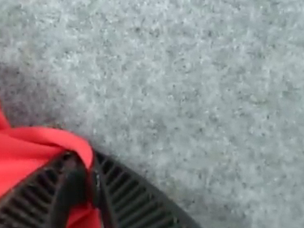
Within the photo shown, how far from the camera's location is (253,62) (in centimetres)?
14.1

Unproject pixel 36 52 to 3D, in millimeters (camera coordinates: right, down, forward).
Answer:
(-41, -22, 127)

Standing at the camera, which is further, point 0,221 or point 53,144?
point 53,144

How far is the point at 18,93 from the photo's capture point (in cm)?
12.6

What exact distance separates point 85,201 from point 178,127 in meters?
0.042

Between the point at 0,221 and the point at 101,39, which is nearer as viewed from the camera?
the point at 0,221

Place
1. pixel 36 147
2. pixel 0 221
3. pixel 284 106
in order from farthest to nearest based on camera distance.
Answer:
pixel 284 106, pixel 36 147, pixel 0 221

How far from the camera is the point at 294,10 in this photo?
14.5cm

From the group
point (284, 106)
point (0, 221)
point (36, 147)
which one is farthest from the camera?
point (284, 106)

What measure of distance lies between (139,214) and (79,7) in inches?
3.00

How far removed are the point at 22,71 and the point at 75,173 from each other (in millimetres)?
41

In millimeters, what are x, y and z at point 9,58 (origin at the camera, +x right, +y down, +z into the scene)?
(-50, -20, 125)

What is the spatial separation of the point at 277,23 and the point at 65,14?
0.258 ft

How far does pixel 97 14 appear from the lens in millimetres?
132

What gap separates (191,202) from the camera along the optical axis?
0.134 metres

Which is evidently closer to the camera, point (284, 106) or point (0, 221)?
point (0, 221)

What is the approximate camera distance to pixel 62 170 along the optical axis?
0.114 m

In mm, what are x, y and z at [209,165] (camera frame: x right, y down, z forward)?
(20, 18, 136)

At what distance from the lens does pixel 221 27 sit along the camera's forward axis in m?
0.139

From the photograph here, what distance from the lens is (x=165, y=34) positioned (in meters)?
0.136

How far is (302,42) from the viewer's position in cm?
14.5

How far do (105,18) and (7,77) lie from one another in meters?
0.041

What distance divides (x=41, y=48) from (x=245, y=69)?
75mm
